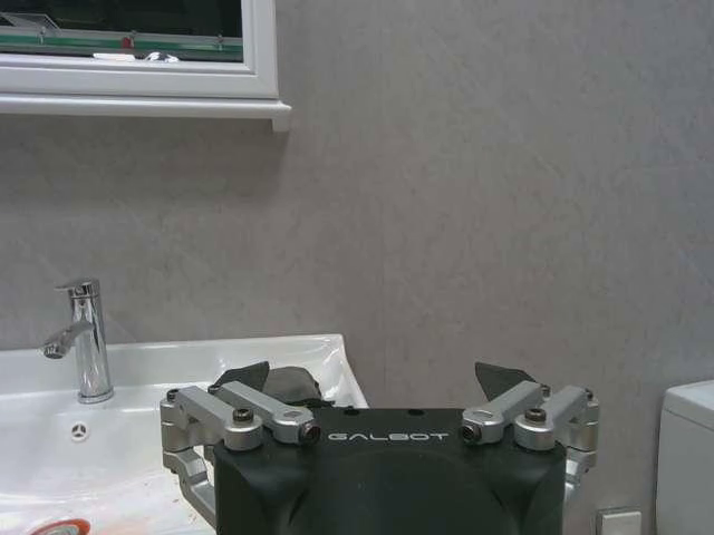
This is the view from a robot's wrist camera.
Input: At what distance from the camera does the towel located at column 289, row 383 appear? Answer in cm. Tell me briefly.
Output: 62.0 cm, roughly.
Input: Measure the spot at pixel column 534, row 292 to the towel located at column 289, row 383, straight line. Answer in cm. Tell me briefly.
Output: roughly 52.8 cm
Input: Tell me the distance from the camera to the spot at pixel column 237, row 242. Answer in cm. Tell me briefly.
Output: It's 77.2 cm away.
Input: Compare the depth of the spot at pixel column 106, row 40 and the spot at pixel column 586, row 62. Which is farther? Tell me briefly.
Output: The spot at pixel column 586, row 62 is further.
